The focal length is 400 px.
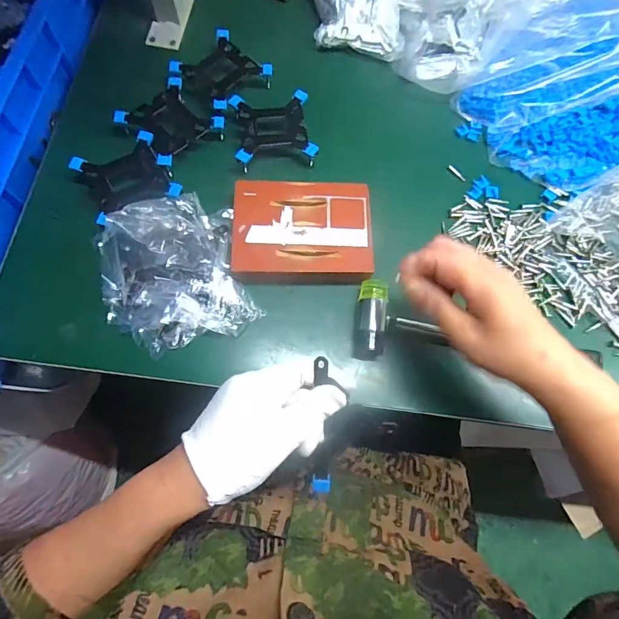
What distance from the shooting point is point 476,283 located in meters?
0.28

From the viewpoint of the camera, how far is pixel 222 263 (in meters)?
0.40

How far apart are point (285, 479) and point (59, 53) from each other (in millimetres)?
533

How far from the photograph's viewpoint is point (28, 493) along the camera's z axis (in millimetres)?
799

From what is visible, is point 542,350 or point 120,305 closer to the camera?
point 542,350

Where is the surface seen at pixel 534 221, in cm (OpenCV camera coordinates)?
(25.1, -9.8, 44.8)

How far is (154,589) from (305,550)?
10.2cm

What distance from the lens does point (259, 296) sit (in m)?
0.40

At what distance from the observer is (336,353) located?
1.301 ft

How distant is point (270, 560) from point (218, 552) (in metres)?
0.04

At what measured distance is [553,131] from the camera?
0.48 m

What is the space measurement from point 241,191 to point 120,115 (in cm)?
16.3

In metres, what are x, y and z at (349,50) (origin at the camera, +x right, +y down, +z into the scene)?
(0.050, -0.323, 0.501)

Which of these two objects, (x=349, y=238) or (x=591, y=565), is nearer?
(x=349, y=238)

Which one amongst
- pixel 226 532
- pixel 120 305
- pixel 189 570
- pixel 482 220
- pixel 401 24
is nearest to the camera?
pixel 189 570

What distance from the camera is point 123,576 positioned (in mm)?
268

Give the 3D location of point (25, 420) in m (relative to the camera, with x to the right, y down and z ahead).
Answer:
(-0.524, 0.205, 0.742)

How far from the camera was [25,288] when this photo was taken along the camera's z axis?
0.42 meters

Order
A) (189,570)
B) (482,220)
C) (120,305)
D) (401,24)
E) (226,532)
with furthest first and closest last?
(401,24) → (482,220) → (120,305) → (226,532) → (189,570)

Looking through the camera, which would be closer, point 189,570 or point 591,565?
point 189,570

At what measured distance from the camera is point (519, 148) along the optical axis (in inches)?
18.72

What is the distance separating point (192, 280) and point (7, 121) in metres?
0.25

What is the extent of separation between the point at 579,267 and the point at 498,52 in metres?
0.28
